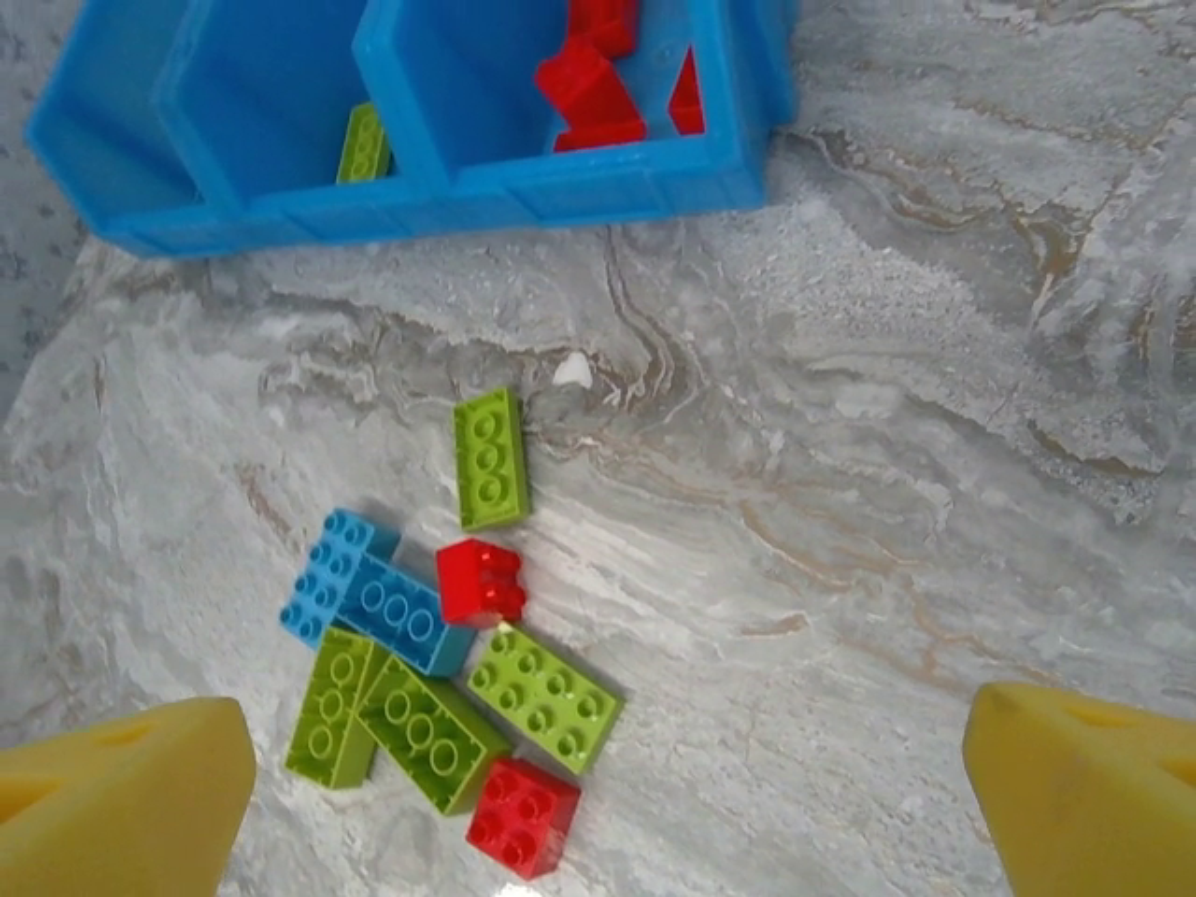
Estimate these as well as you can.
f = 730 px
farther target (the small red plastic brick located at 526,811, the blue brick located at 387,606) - the blue brick
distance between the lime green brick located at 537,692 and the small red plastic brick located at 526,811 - 44mm
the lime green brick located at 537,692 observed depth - 292mm
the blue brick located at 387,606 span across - 31mm
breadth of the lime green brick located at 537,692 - 31mm
